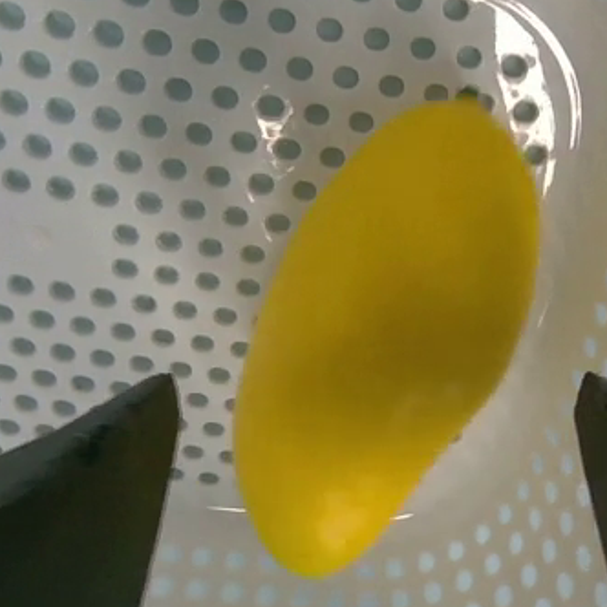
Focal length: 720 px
### Let me know whether the yellow fruit exceeds 3 centimetres in width.
1. No 2. Yes
2.

### Can you tell how far the yellow fruit is from the camera?
1. 16 centimetres 2. 10 centimetres
1.

### real length of the yellow fruit?
1. 11 centimetres 2. 23 centimetres 3. 16 centimetres 4. 8 centimetres
1.

